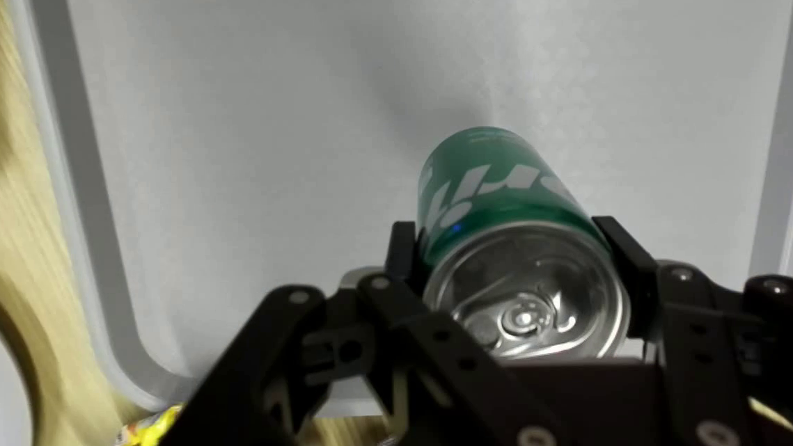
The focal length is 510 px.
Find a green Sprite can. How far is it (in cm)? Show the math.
Position in the image: (524, 282)
Edges: (419, 245), (603, 239)
Size in pixels = √((603 - 419)² + (245 - 239)²) = 184 px
Actual size ≈ 5.1 cm
Distance from the camera = focal length · actual size / size in pixels = 510 · 5.1 / 184 = 14.1 cm
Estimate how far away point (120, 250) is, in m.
0.300
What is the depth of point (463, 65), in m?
0.271
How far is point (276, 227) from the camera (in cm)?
29.7
